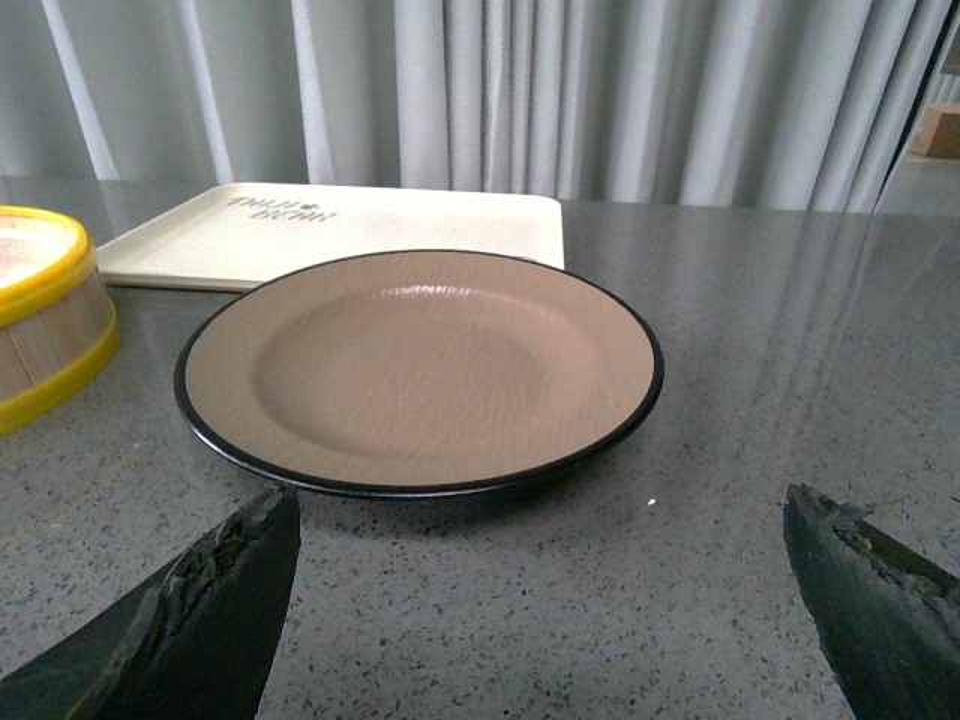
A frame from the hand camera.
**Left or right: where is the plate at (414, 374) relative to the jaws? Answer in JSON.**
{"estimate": "left"}

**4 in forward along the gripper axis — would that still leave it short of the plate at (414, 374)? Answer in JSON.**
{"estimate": true}

